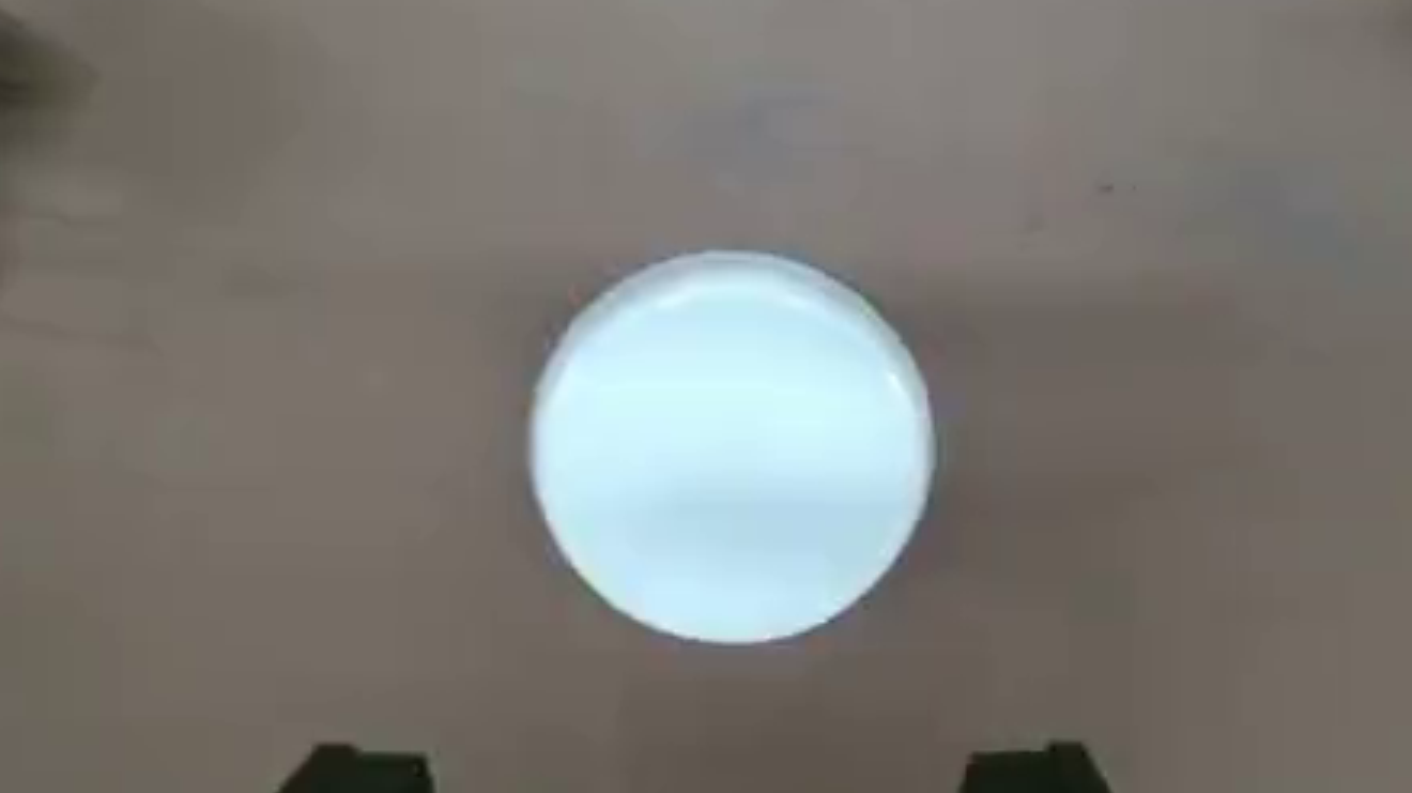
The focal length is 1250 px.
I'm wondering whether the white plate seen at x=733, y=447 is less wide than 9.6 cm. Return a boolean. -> false
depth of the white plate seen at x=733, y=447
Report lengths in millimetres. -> 538 mm
